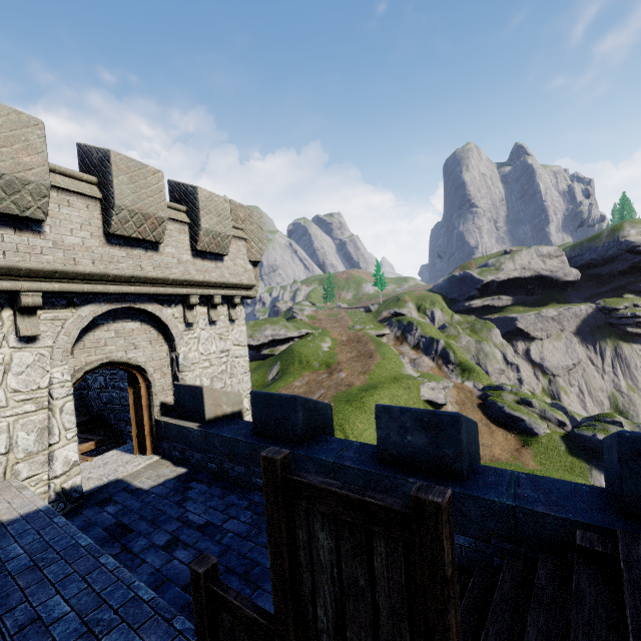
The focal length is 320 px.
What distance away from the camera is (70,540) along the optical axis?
403cm

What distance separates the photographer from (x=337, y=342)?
55344 mm

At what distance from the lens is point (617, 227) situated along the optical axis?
64.2 metres

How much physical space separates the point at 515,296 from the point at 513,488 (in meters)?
75.1

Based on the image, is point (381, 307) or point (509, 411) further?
point (381, 307)

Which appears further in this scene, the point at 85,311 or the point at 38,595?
the point at 85,311

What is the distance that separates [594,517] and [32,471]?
913 cm

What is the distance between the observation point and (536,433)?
33.8 metres

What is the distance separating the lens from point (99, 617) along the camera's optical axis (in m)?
2.92

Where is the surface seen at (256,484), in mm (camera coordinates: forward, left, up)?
(6684, 1326, -3415)

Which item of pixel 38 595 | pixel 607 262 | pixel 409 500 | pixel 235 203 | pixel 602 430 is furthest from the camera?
pixel 607 262

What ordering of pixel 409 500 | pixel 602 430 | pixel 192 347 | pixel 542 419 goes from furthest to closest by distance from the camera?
pixel 542 419
pixel 602 430
pixel 192 347
pixel 409 500

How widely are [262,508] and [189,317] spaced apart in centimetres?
590

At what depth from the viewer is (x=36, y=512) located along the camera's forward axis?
4723 mm

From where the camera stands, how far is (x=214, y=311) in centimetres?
1078

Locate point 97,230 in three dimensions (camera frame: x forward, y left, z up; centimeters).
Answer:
(714, 496, 200)

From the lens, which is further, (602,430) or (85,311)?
(602,430)

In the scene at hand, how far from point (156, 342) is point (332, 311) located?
67837 mm

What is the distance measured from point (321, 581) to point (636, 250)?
8482cm

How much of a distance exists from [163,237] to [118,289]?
1.76 metres

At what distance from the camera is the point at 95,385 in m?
13.8

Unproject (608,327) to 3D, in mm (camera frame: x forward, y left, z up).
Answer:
(62906, -56517, -1278)

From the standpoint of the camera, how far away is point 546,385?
60188 millimetres
